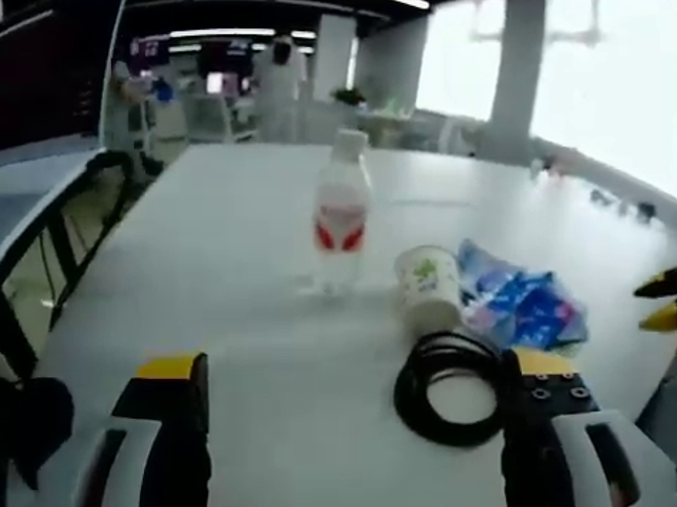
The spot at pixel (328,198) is 0.116 m above the work surface.
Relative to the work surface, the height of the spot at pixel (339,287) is 0.015 m.
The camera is 0.212 m above the work surface.
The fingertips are 0.114 m off the work surface.
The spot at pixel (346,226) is 0.091 m above the work surface.
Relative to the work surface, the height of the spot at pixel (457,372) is 0.000 m.
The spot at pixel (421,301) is 0.047 m above the work surface.
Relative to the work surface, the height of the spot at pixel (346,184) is 0.130 m.
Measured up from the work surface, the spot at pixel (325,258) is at 0.053 m.
